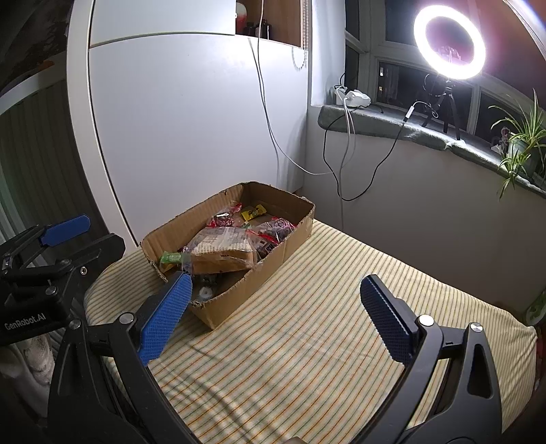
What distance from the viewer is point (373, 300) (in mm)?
88

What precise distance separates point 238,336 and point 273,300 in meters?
0.074

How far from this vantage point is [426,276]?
0.957 feet

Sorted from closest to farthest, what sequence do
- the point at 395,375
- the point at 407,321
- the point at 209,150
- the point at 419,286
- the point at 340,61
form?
the point at 407,321, the point at 395,375, the point at 419,286, the point at 209,150, the point at 340,61

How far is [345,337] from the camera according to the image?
22.7 centimetres

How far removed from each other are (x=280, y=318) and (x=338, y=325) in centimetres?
7.9

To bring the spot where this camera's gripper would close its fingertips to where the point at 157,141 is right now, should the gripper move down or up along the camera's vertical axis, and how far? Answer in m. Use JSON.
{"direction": "up", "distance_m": 0.174}

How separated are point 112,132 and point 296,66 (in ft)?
1.766

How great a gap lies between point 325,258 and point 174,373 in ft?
0.948

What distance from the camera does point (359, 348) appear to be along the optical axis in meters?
0.211

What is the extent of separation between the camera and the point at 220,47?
327mm

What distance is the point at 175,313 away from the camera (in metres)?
0.083

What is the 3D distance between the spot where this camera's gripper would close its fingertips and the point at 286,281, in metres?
0.188

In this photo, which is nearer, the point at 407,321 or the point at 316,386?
the point at 407,321

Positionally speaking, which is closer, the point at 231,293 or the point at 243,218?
the point at 231,293

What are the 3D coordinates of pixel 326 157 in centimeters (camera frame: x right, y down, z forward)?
(18.2, -20.2, 69.3)

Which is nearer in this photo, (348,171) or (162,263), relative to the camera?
(162,263)

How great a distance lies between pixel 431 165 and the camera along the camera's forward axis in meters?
0.469

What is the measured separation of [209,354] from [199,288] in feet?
0.335

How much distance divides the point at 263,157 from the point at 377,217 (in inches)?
16.94

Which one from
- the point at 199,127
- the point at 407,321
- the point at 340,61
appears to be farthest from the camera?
the point at 340,61

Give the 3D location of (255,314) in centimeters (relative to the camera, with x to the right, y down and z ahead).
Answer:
(-2.5, 13.2, 26.1)

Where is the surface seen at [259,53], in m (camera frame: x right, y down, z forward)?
(-0.036, -0.405, 0.408)

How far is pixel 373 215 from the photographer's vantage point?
0.672m

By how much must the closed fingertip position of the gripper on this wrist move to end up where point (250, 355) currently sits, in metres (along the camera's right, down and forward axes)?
(-0.029, 0.129, 0.080)

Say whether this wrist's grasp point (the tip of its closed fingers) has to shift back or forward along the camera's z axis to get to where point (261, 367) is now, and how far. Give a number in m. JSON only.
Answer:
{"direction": "forward", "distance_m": 0.067}

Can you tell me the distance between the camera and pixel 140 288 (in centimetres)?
27.5
